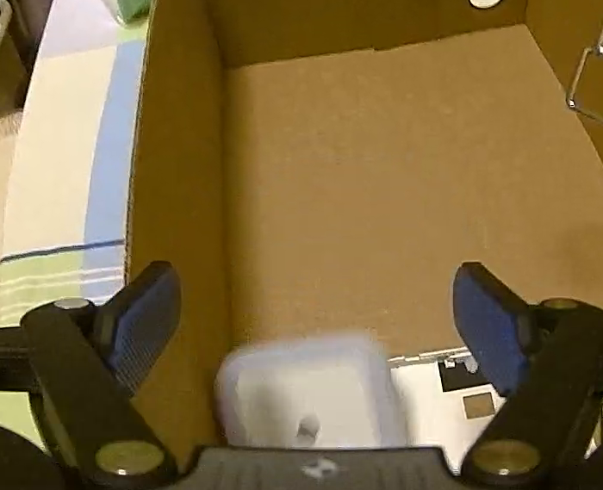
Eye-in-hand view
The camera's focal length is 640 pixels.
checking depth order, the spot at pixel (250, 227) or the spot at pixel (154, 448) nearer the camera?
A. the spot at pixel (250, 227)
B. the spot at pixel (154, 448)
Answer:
B
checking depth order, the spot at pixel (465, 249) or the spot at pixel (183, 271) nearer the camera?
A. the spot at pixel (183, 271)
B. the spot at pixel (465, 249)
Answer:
A
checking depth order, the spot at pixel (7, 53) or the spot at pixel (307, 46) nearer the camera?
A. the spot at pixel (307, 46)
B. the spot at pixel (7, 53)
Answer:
A
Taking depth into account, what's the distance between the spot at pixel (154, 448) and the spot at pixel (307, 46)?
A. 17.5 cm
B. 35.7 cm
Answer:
B
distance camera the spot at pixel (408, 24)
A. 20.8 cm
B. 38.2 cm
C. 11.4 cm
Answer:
B
